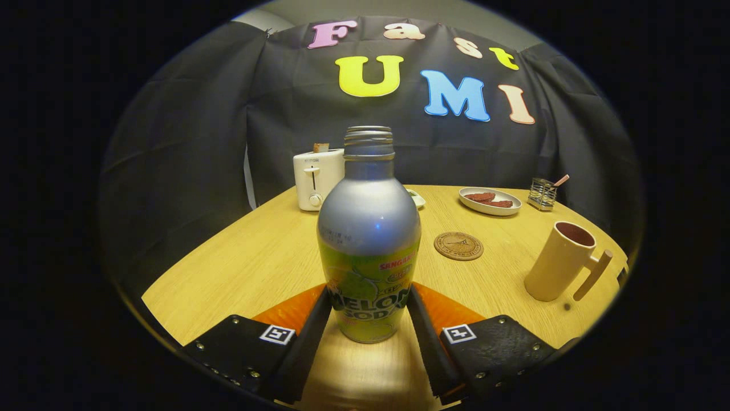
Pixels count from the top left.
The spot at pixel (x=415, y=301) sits 4.5 inches from the camera.
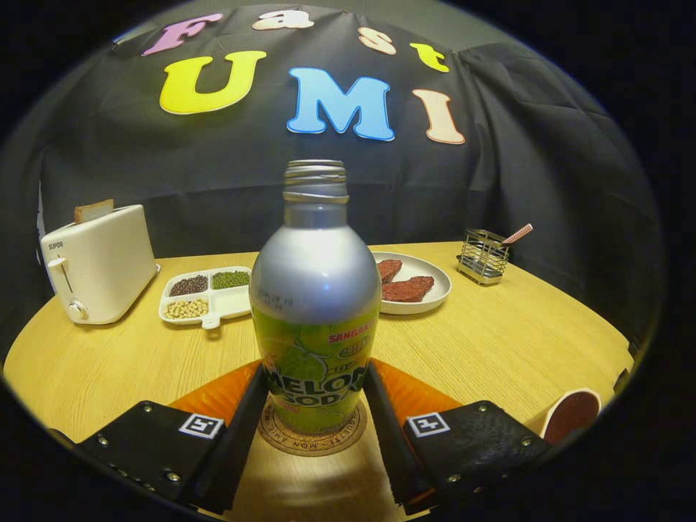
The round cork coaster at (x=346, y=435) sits 4.8 inches from the camera.
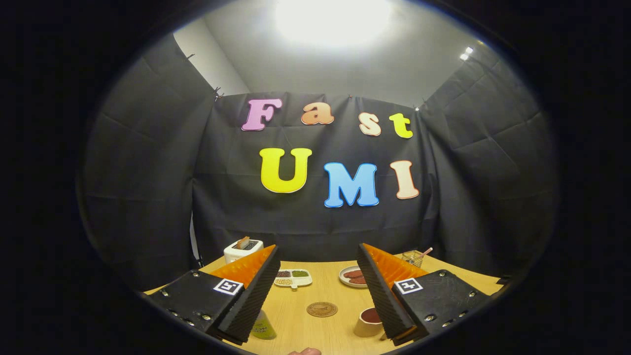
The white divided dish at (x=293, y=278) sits 21.2 inches from the camera.
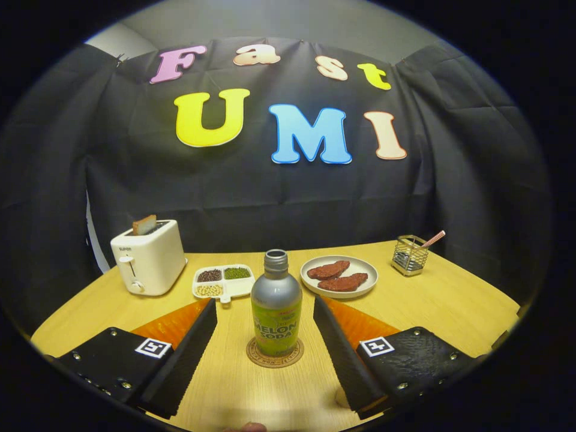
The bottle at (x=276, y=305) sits 7.0 inches from the camera.
